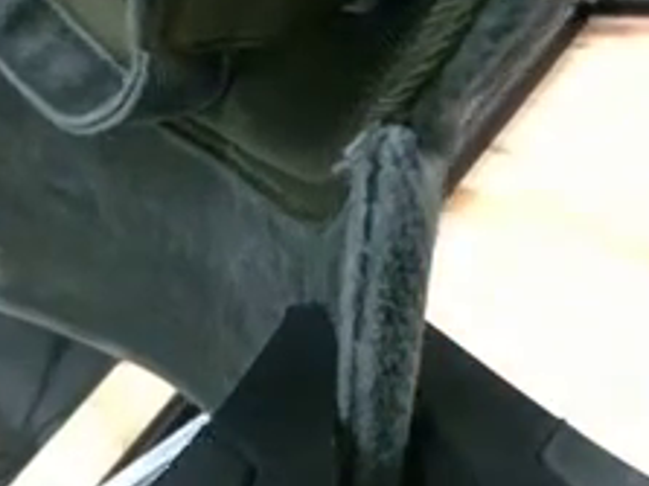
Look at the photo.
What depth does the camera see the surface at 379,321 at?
About 8.0 cm from the camera.
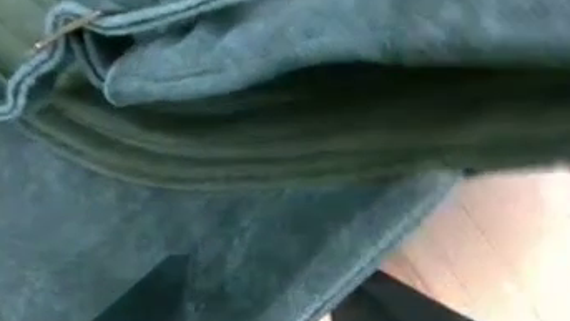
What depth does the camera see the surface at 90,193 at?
About 12.4 cm from the camera.
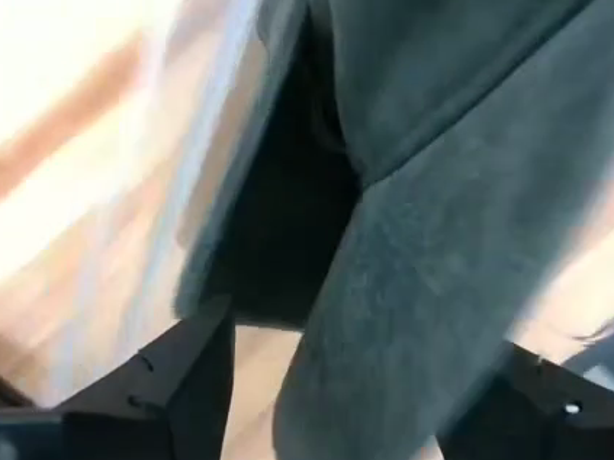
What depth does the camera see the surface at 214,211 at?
About 23.6 cm from the camera.
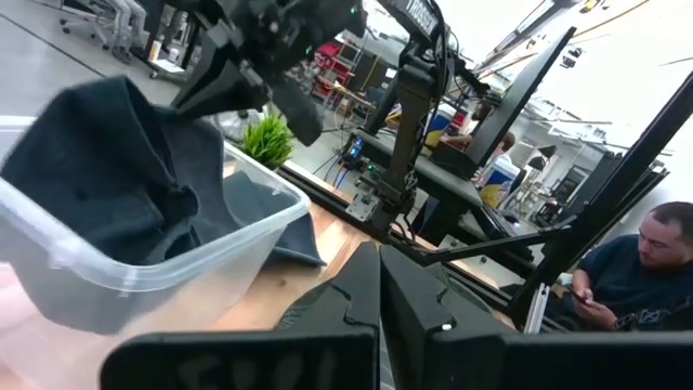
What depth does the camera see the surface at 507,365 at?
About 3.8 cm from the camera.
